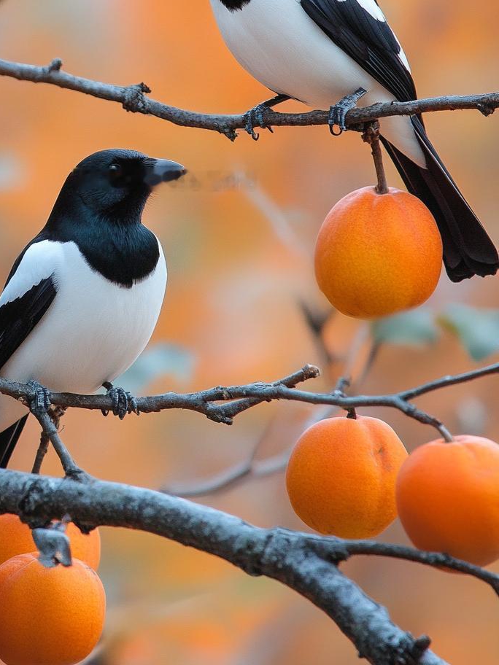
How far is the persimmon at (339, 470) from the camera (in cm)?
738.4
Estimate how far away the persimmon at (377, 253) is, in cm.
743.2
